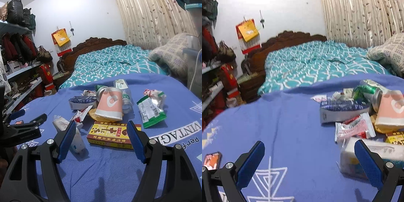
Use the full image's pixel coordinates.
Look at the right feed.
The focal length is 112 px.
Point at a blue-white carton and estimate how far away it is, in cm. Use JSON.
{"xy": [340, 111], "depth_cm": 25.4}
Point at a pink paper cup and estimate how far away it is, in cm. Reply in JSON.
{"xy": [393, 111], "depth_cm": 19.5}
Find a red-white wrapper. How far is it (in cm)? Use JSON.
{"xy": [353, 129], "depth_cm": 22.9}
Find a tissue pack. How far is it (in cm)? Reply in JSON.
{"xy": [382, 151], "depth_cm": 12.1}
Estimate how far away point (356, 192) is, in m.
0.14
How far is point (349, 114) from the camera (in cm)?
25.3
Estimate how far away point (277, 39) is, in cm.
171.4
